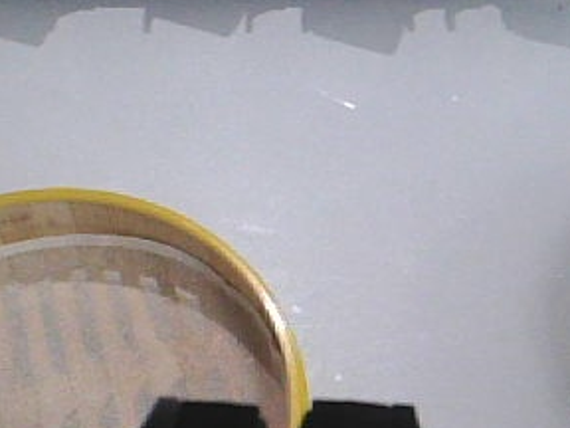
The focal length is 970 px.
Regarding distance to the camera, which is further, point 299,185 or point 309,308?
point 299,185

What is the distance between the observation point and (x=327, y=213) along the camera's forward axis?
500 mm

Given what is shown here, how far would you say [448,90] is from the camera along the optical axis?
1.800 ft

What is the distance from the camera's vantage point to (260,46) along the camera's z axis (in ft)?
1.88

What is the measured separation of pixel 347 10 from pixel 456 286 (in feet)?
0.66

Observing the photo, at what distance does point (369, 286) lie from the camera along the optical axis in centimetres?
47.3

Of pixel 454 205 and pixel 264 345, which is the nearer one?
pixel 264 345

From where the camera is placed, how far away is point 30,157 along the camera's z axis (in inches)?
20.76

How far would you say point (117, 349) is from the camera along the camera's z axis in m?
0.43

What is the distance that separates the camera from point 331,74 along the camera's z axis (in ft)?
1.83

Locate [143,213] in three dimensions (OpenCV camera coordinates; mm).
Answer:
(-63, 0, 434)

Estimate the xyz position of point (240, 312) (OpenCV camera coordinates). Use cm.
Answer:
(-1.9, 4.3, 42.2)

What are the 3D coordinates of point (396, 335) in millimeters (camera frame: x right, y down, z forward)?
(53, 57, 455)

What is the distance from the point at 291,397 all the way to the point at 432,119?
0.698 ft

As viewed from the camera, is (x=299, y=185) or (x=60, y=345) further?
(x=299, y=185)

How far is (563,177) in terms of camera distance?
1.668 feet

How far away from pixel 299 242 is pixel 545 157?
14.0 cm

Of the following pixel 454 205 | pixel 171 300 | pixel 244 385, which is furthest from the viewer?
pixel 454 205

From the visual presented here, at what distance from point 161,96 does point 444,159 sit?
16.3cm

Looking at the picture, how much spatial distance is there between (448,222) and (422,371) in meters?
0.09

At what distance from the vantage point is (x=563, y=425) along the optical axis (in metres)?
0.42

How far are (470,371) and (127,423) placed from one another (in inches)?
6.14

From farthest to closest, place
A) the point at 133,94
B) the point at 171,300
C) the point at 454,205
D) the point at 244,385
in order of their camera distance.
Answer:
the point at 133,94 > the point at 454,205 > the point at 171,300 > the point at 244,385
